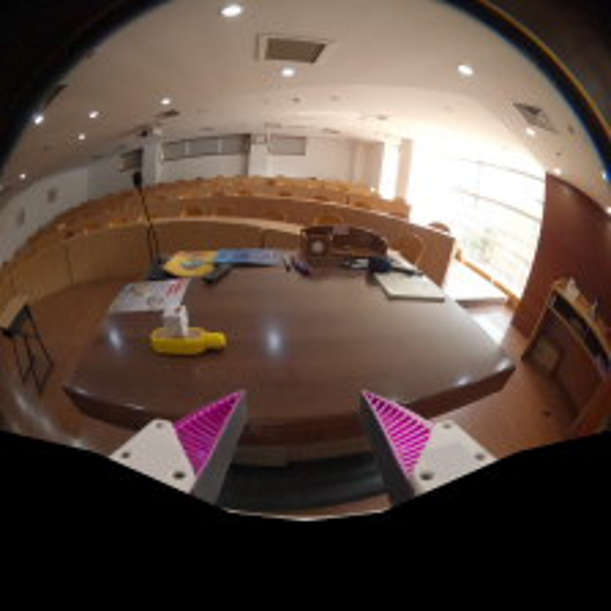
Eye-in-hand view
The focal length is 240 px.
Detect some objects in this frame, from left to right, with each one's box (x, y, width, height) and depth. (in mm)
black microphone stand: [134, 172, 38, 109]; 784 mm
yellow bottle: [150, 327, 76, 28]; 474 mm
yellow book: [164, 251, 54, 27]; 903 mm
white box: [164, 306, 24, 32]; 452 mm
black remote control: [202, 265, 30, 19]; 835 mm
blue book: [213, 248, 68, 17]; 1014 mm
brown wooden radio: [300, 226, 87, 33]; 1017 mm
wooden chair: [314, 213, 30, 13]; 2938 mm
white notebook: [374, 273, 71, 30]; 875 mm
wooden chair: [390, 235, 36, 30]; 2356 mm

